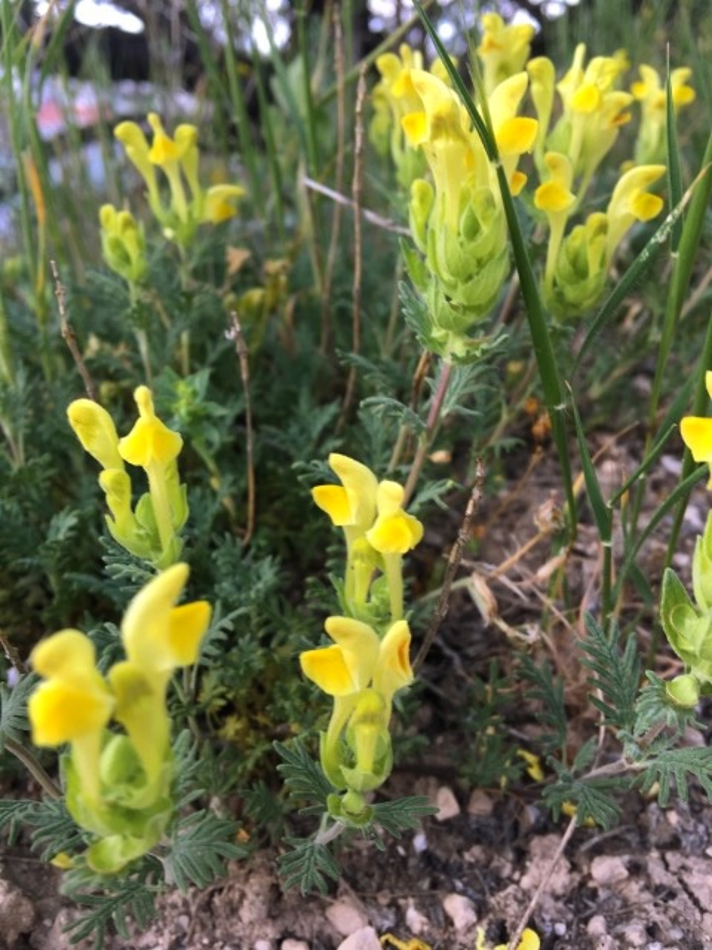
> How wide is the yellow flower at pixel (155, 661) where the fingers would close on it?
About 0.9 cm.
> The dry twig at pixel (453, 564): how wide?
About 0.2 cm.
> So how long's the dry twig at pixel (453, 564)?
About 3.8 cm.
> Judging by the image, how wide do you think the dried brown stem at pixel (356, 232) is?
About 0.2 cm.
